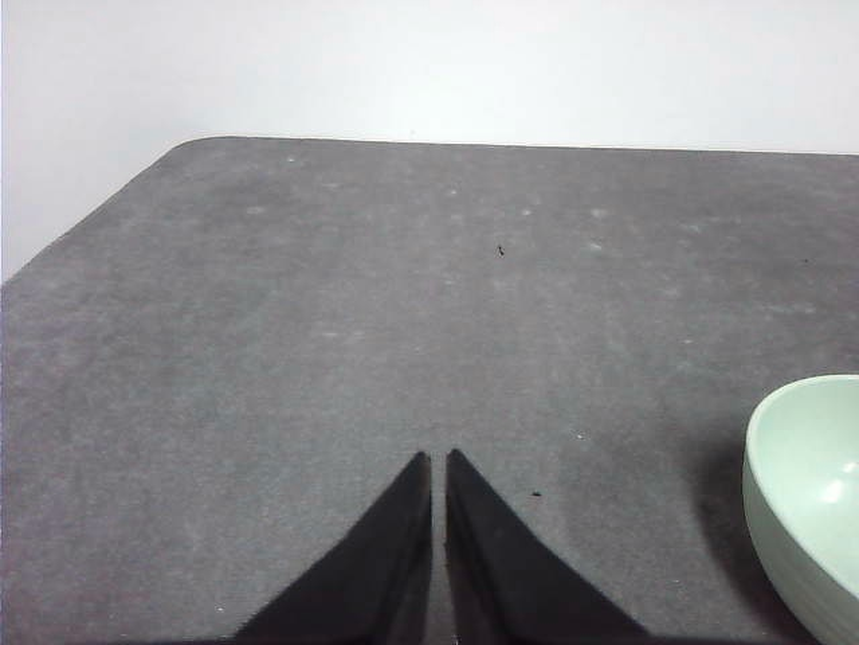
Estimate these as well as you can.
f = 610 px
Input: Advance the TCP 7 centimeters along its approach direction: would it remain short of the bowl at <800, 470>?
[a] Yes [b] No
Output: a
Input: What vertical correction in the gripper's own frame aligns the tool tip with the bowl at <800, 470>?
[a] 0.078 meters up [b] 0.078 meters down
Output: b
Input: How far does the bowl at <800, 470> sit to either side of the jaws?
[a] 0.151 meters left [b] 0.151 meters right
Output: b
